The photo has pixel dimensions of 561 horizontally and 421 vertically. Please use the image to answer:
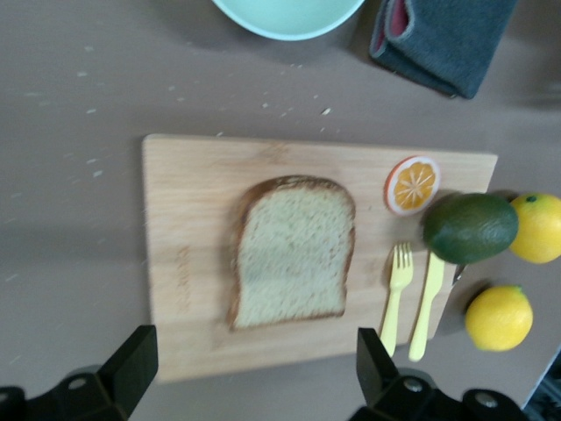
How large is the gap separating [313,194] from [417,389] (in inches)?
7.43

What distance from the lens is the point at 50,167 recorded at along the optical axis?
24.0cm

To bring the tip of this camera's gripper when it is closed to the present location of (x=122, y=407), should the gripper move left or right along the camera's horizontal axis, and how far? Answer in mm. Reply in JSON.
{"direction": "left", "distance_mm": 44}

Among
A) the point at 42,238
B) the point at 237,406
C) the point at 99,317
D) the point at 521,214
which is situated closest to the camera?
the point at 42,238

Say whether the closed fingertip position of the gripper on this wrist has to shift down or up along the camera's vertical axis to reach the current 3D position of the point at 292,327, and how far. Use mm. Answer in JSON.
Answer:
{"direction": "down", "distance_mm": 59}

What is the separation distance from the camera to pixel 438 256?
12.49 inches

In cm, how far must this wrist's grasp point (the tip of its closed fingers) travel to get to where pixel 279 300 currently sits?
15.1

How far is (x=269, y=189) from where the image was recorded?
0.267 m

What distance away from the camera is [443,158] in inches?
12.52

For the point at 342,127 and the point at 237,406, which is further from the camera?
the point at 237,406

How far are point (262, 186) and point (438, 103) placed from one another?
7.13 inches

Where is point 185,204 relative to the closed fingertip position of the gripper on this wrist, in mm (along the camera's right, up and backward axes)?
(-65, 65, -100)

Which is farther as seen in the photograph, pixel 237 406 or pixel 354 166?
pixel 237 406

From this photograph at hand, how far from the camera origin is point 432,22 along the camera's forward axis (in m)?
0.243

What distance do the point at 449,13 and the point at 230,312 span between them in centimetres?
30.2

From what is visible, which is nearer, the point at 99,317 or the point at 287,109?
the point at 287,109

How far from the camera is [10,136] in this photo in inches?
8.90

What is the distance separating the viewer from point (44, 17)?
0.207 metres

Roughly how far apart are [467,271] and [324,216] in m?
0.237

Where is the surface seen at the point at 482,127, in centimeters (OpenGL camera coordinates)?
(19.8, 8.3, -33.3)

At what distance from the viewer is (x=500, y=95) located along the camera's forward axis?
0.324 m

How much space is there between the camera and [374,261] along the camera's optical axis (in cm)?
34.4

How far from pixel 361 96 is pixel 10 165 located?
268 mm

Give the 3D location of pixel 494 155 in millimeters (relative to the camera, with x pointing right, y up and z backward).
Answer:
(211, 56, -335)

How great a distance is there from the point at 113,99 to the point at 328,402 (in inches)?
16.36

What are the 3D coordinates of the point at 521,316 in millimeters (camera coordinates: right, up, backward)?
(277, -121, -391)

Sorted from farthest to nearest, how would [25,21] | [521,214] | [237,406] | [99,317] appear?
[237,406], [521,214], [99,317], [25,21]
